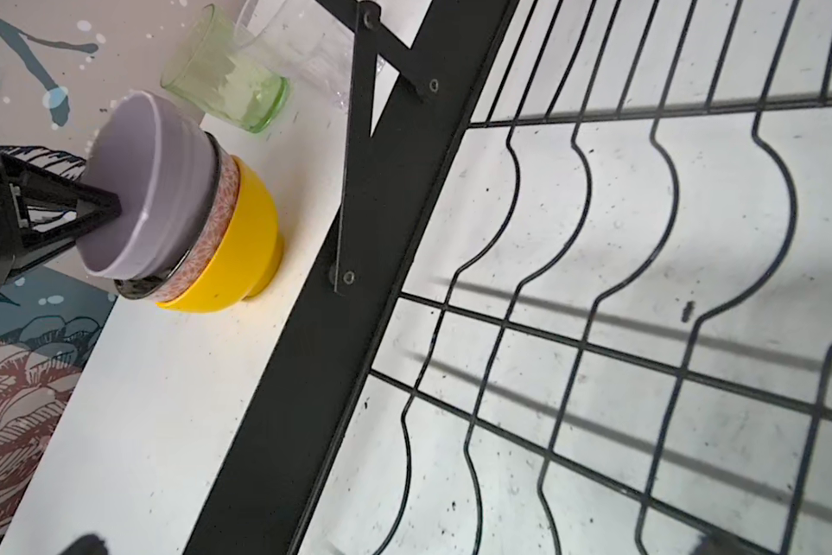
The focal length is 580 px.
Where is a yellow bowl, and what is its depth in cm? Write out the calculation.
Location: (240, 269)
Edges: (203, 312), (269, 192)
Apparent size = sqrt((269 - 203)^2 + (312 - 192)^2) = 137 px
Actual size ≈ 8.9 cm
Depth = focal length * actual size / apparent size = 580 * 8.9 / 137 = 37.7 cm
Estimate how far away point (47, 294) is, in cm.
66.5
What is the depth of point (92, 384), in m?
0.595
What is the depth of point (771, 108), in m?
0.199
